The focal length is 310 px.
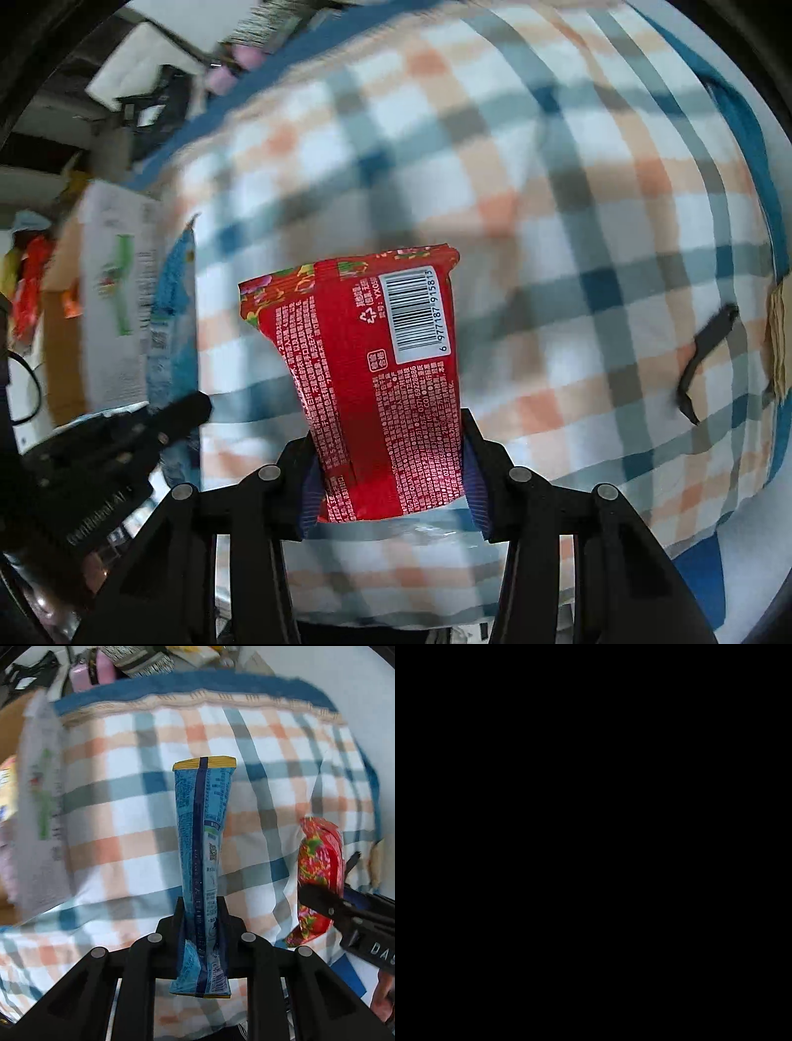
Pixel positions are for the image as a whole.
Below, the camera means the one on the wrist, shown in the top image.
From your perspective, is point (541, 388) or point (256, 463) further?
point (256, 463)

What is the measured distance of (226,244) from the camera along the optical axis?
0.232 m

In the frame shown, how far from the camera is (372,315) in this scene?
7.8 cm

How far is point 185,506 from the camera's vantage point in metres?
0.052

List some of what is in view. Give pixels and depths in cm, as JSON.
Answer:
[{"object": "red snack packet", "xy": [377, 377], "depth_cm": 8.1}]

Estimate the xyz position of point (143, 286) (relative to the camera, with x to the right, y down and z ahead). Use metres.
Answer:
(-0.263, -0.052, 0.236)

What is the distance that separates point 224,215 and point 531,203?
0.255 metres

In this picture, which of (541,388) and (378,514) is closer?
(378,514)

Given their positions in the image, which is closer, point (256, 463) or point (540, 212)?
point (540, 212)

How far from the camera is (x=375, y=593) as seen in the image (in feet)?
0.703

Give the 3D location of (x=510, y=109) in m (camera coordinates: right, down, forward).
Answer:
(0.079, -0.156, 0.156)

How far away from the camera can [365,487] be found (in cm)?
9.1

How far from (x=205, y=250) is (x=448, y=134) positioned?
232mm

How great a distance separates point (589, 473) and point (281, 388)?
24.1 centimetres

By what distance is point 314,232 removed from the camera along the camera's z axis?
0.208m

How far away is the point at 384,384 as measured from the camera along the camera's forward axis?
0.081 m

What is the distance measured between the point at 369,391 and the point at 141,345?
0.280 metres

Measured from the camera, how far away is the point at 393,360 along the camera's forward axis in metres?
0.080
